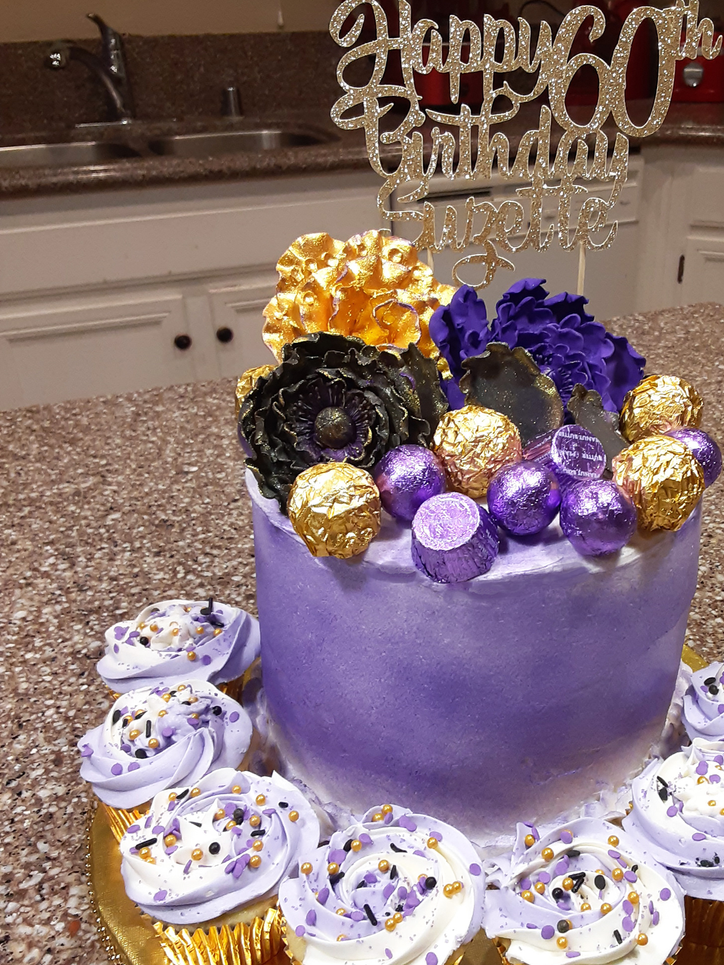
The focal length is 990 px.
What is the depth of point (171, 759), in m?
0.383
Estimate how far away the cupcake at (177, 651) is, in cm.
46.8
